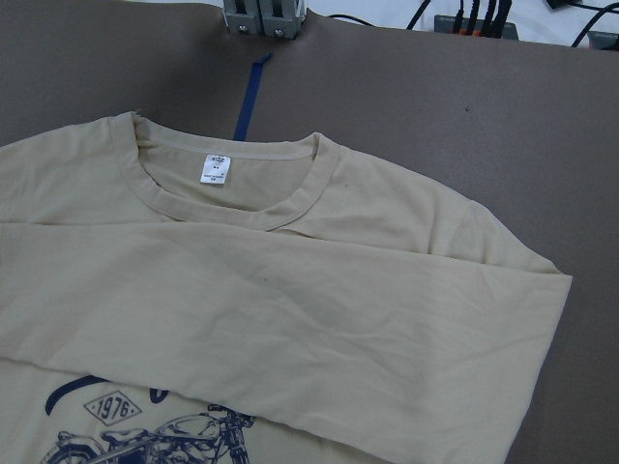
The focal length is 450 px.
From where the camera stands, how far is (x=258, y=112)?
386 millimetres

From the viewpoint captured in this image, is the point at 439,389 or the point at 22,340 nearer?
the point at 439,389

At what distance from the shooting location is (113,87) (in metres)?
0.40

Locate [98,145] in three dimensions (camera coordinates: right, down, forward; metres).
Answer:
(-0.177, -0.071, 0.373)

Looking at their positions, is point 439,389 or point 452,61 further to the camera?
point 452,61

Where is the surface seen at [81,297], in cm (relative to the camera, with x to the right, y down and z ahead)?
(-17.0, 5.0, 33.2)

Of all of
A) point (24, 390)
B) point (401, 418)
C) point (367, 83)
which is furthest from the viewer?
point (367, 83)

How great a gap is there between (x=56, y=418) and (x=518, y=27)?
0.60 meters

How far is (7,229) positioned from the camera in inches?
13.90

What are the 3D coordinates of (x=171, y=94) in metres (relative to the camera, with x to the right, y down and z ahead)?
(-0.123, -0.121, 0.396)

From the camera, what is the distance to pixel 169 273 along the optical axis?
1.105ft

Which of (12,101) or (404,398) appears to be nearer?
(404,398)

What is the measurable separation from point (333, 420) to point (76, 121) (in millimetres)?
325

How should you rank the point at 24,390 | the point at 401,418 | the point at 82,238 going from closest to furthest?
1. the point at 401,418
2. the point at 24,390
3. the point at 82,238

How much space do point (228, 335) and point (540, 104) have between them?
318 mm

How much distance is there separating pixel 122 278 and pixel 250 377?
4.84 inches

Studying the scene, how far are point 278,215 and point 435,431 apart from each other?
188mm

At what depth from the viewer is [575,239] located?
33.8cm

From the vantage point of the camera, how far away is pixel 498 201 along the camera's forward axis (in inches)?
13.82

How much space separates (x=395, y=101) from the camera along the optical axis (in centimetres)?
38.6

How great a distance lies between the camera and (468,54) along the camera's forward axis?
399mm

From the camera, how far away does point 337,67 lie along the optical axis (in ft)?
1.31

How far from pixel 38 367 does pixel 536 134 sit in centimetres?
42.2
